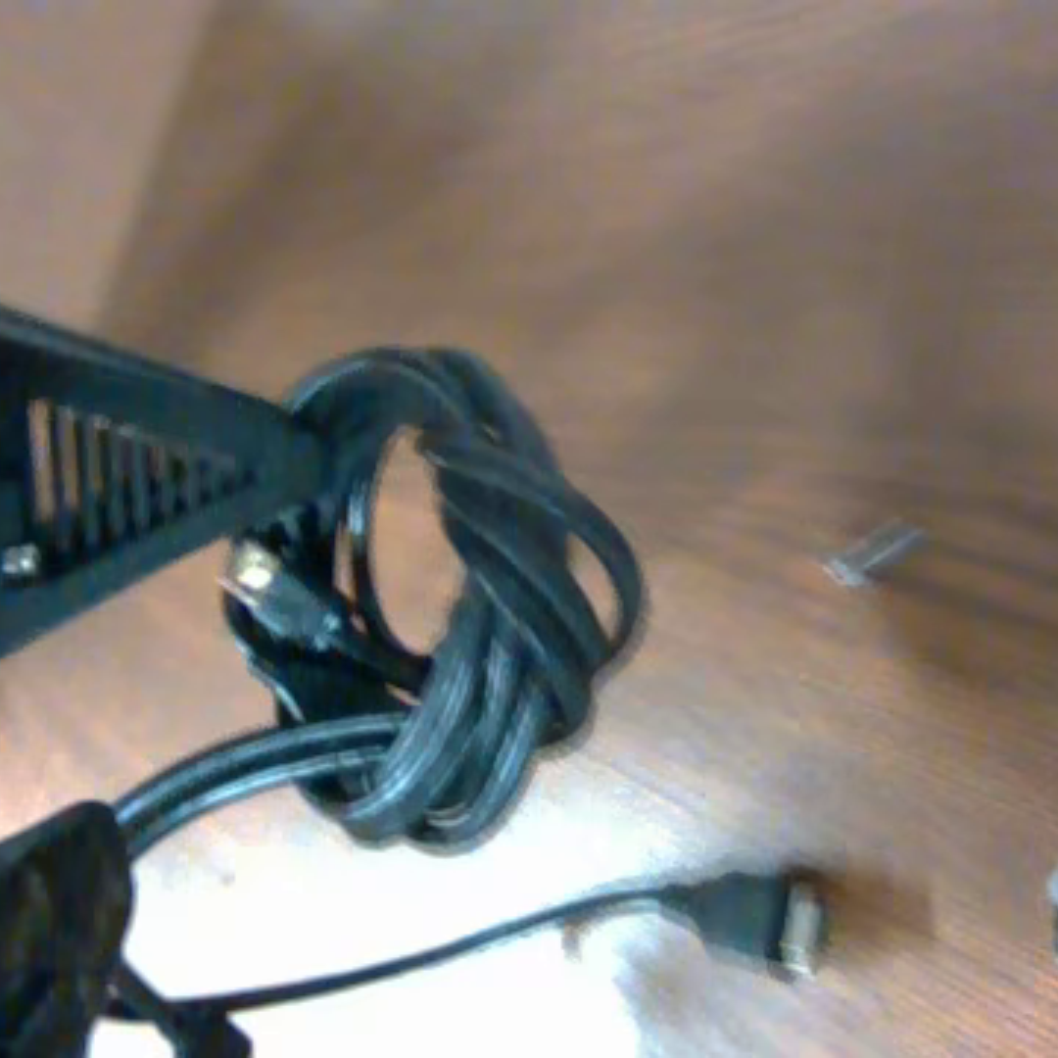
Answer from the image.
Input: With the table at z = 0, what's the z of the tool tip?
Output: 13.5 cm
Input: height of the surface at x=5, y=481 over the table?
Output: 16.6 cm
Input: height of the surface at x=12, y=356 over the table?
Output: 17.2 cm
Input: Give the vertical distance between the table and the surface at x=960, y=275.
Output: 0.0 cm
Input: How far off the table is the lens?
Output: 20.8 cm
